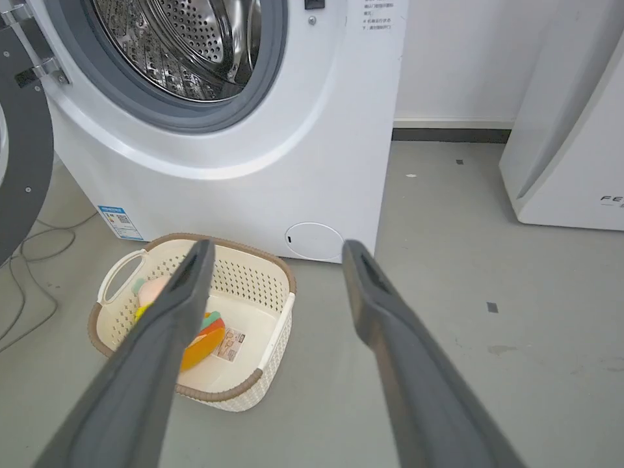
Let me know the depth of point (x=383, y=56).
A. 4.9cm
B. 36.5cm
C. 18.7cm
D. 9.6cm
B.

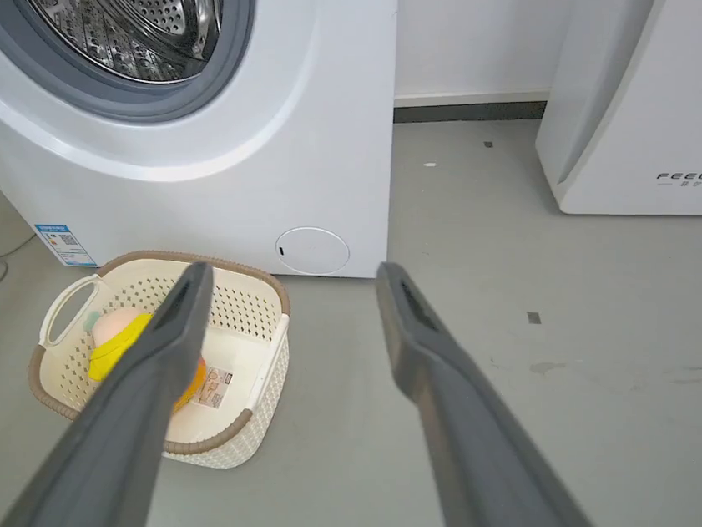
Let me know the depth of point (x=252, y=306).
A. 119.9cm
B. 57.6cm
B.

